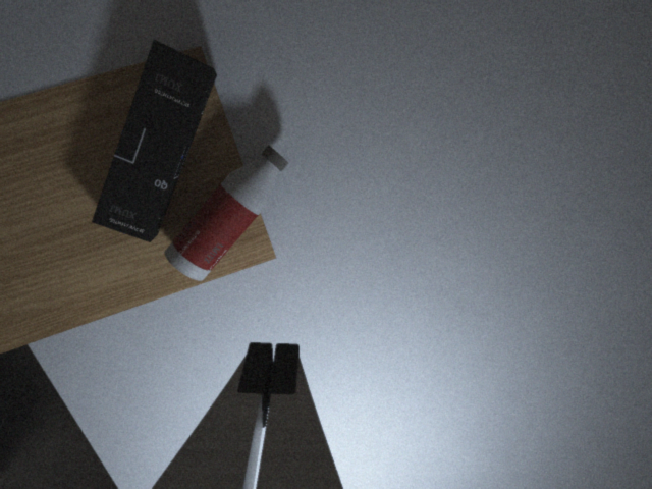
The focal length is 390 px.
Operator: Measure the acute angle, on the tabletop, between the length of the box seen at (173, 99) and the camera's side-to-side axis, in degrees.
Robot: About 66°.
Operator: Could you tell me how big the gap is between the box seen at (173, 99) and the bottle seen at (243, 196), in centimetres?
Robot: About 1.7 centimetres.
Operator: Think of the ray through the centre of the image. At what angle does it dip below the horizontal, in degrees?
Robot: About 72°.
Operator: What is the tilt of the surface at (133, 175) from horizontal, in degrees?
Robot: About 0°.
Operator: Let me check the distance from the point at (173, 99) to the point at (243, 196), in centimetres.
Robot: About 11.6 centimetres.
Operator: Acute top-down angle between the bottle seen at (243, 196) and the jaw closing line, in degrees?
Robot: About 51°.
